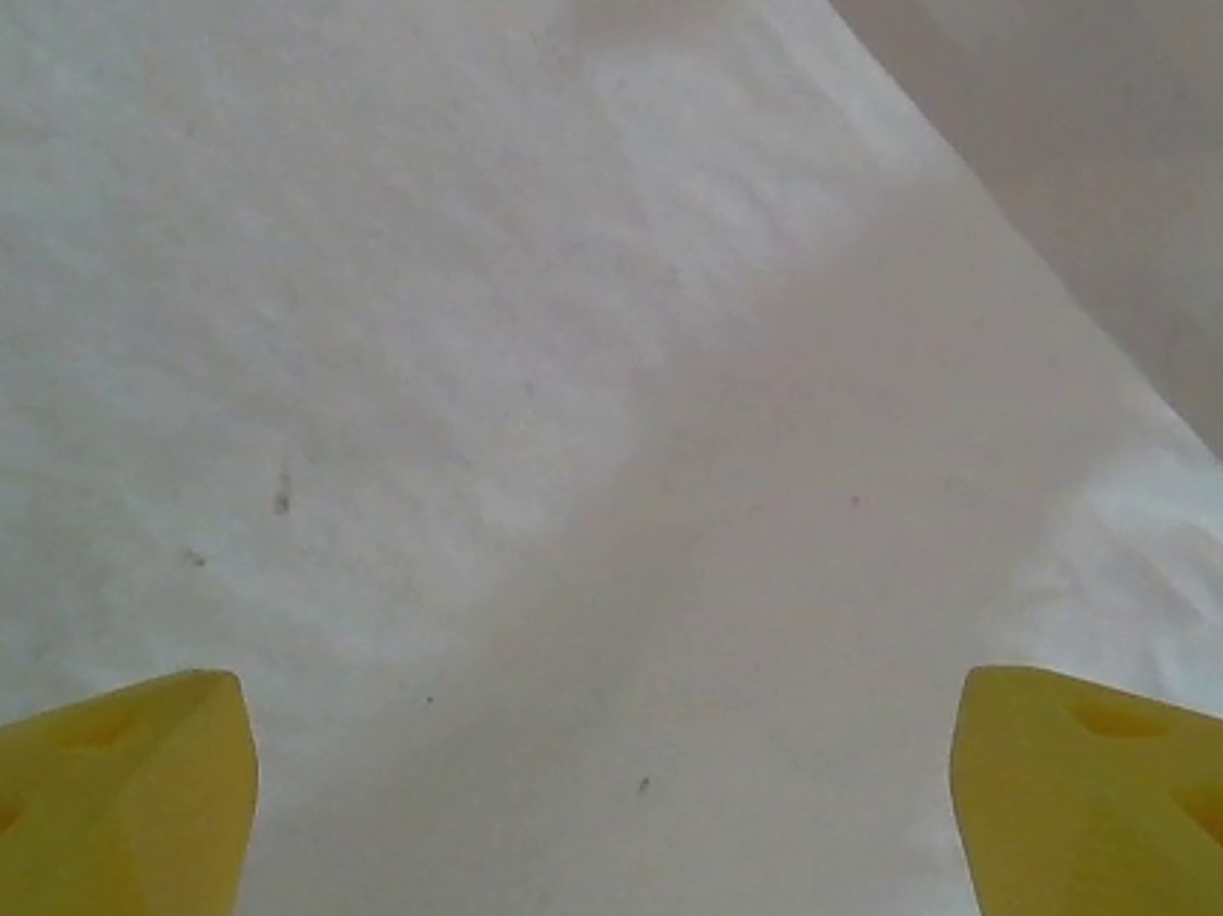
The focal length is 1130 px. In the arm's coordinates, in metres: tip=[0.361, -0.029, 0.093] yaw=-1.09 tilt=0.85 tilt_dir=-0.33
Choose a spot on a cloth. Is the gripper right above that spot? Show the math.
Cloth: at (216, 256)
Going straight down, the gripper lands at: (250, 611)
Error right in the picture ≈ -0.006 m
Error up in the picture ≈ 0.047 m
Picture right, in the arm's axes = (cos(yaw), sin(yaw)) = (cos(-1.09), sin(-1.09)) = (0.462, -0.887)
Picture up, in the arm's axes = (-sin(yaw), cos(yaw)) = (0.887, 0.462)
Move = error right · picture right + error up · picture up = -0.006 · (0.462, -0.887) + 0.047 · (0.887, 0.462) = (0.039, 0.027) m
Target = tip + move = (0.361, -0.029) + (0.039, 0.027) = (0.400, -0.002) m
Distance to move = √(0.039² + 0.027²) = 0.047 m
Lined up (within 0.02 m)? 0.047 ≥ 0.02, so no
